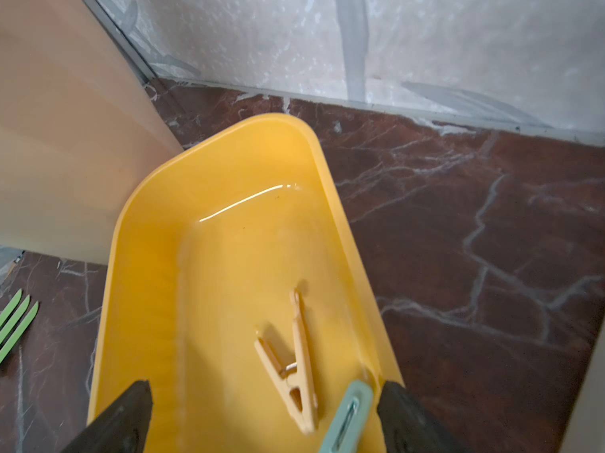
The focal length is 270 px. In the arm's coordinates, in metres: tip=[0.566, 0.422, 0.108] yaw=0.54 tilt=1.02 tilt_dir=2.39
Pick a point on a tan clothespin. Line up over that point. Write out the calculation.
Tan clothespin: pixel (303, 363)
Spot straight below the gripper: (319, 394)
Offset right in the image ≈ -0.006 m
Offset up in the image ≈ 0.015 m
Image right, in the arm's axes = (cos(yaw), sin(yaw)) = (cos(0.54), sin(0.54)) = (0.858, 0.514)
Image up, in the arm's axes = (-sin(yaw), cos(yaw)) = (-0.514, 0.858)
Move = offset right × image right + offset up × image up = -0.006 × (0.858, 0.514) + 0.015 × (-0.514, 0.858) = (-0.013, 0.010) m
New position = tip + move = (0.566, 0.422) + (-0.013, 0.010) = (0.553, 0.432) m
Distance to move = √((-0.013)² + 0.010²) = 0.016 m
Lined up before the move (within 0.02 m)? 0.016 < 0.02, so yes
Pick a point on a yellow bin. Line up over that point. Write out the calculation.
Yellow bin: pixel (229, 247)
Spot straight below the gripper: (319, 394)
Offset right in the image ≈ -0.069 m
Offset up in the image ≈ 0.103 m
Image right, in the arm's axes = (cos(yaw), sin(yaw)) = (cos(0.54), sin(0.54)) = (0.858, 0.514)
Image up, in the arm's axes = (-sin(yaw), cos(yaw)) = (-0.514, 0.858)
Move = offset right × image right + offset up × image up = -0.069 × (0.858, 0.514) + 0.103 × (-0.514, 0.858) = (-0.112, 0.053) m
New position = tip + move = (0.566, 0.422) + (-0.112, 0.053) = (0.454, 0.475) m
Distance to move = √((-0.112)² + 0.053²) = 0.124 m
Lined up before the move (within 0.02 m)? 0.124 ≥ 0.02, so no
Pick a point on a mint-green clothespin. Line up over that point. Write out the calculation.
Mint-green clothespin: pixel (345, 425)
Spot straight below the gripper: (319, 394)
Offset right in the image ≈ 0.014 m
Offset up in the image ≈ -0.014 m
Image right, in the arm's axes = (cos(yaw), sin(yaw)) = (cos(0.54), sin(0.54)) = (0.858, 0.514)
Image up, in the arm's axes = (-sin(yaw), cos(yaw)) = (-0.514, 0.858)
Move = offset right × image right + offset up × image up = 0.014 × (0.858, 0.514) + (-0.014) × (-0.514, 0.858) = (0.019, -0.005) m
New position = tip + move = (0.566, 0.422) + (0.019, -0.005) = (0.585, 0.417) m
Distance to move = √(0.019² + (-0.005)²) = 0.01965 m
Lined up before the move (within 0.02 m)? 0.01965 < 0.02, so yes
